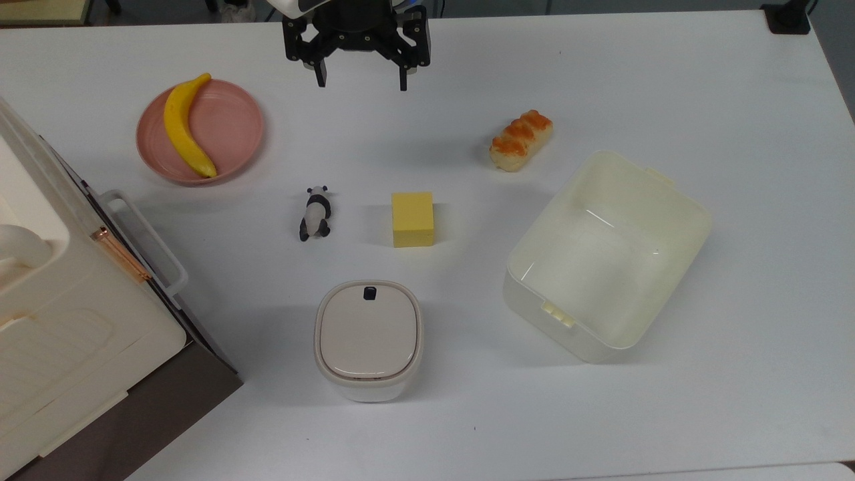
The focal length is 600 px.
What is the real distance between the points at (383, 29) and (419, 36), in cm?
3.6
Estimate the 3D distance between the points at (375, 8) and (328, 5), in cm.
4.3
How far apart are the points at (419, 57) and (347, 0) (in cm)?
11.7
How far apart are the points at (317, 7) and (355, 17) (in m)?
0.037
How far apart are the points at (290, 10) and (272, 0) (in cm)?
1.6
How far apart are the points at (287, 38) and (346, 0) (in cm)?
10.9
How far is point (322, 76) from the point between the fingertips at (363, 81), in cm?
4.7
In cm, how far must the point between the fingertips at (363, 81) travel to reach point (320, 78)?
4.9
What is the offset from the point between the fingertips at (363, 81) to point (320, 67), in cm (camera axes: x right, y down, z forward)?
-4.4, -0.8, -2.9
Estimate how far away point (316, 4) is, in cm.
55.0
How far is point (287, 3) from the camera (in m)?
0.479
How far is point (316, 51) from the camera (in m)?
0.618
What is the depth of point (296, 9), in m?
0.489
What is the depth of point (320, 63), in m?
0.653
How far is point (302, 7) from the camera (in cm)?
49.2
